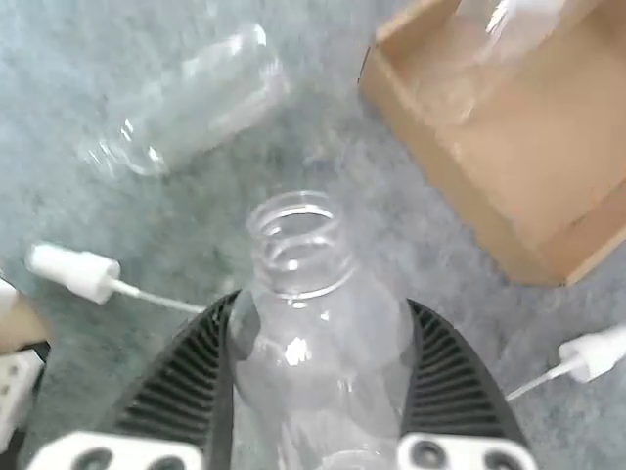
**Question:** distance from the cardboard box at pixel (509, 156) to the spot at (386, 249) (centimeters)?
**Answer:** 10 cm

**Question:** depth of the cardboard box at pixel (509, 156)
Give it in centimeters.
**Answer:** 29 cm

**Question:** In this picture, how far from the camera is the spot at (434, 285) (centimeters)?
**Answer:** 28 cm

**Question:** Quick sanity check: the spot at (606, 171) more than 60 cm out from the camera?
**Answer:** no

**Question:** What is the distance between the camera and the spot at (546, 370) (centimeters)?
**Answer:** 27 cm

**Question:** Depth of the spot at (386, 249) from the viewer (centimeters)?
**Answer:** 28 cm

